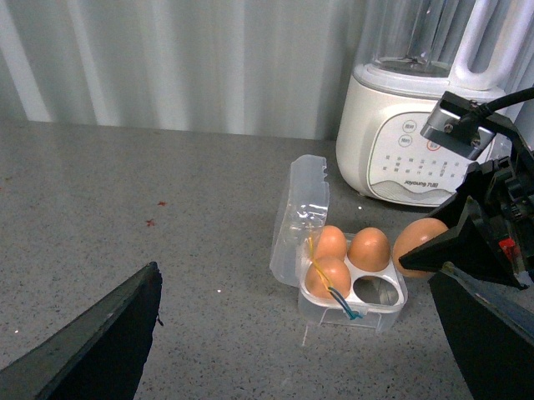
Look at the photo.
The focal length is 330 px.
[request] Relative to the egg at column 370, row 250, does the gripper go toward or away from it when sliding slightly right in the camera's view?
[reply] toward
[request] Within the frame, could more equal-width items be lined up side by side to the left of the egg at column 370, row 250 than to its right?
[reply] yes
